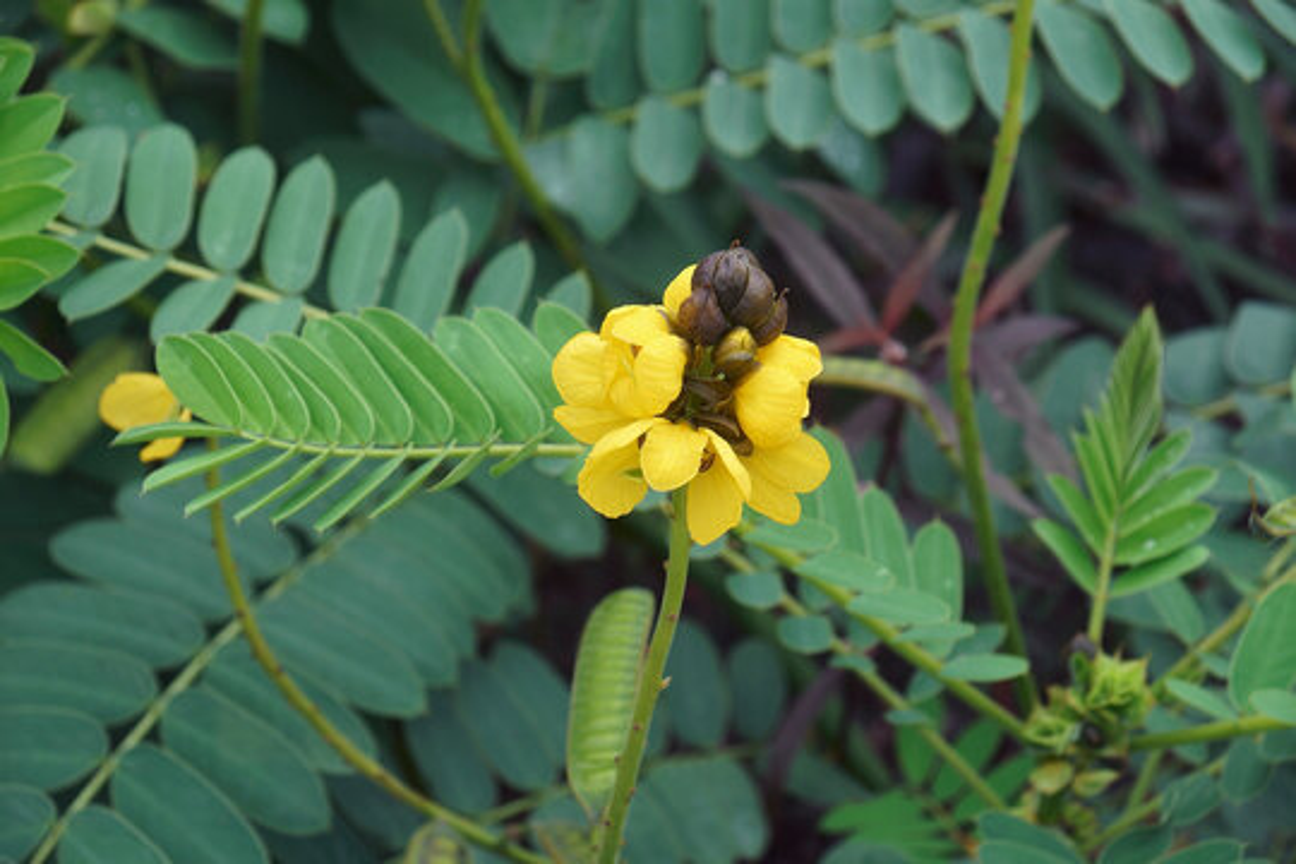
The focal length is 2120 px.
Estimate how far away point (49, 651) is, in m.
0.687
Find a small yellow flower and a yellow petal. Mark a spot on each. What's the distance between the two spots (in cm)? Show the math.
Small yellow flower: pixel (690, 416), depth ≈ 51.9 cm
Yellow petal: pixel (615, 471), depth ≈ 51.6 cm
Offset across the image ≈ 2.3 cm
Depth offset = 51.9 - 51.6 = 0.3 cm
Distance = √(offset across the image² + depth offset²) = √(2.3² + 0.3²) = 2.3 cm
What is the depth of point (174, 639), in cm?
70.4
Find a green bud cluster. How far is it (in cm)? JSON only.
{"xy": [1083, 738], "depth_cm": 65.5}
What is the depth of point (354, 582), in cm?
73.9
